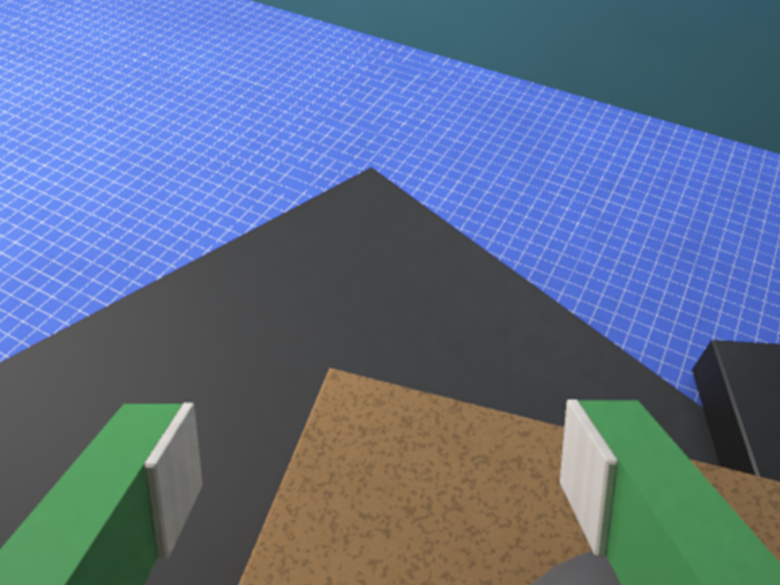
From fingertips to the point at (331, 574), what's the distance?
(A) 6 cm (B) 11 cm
A

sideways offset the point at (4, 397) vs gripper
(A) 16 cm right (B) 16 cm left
B

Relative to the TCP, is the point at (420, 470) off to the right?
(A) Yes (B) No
A

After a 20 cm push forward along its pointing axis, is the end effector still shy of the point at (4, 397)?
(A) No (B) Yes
A

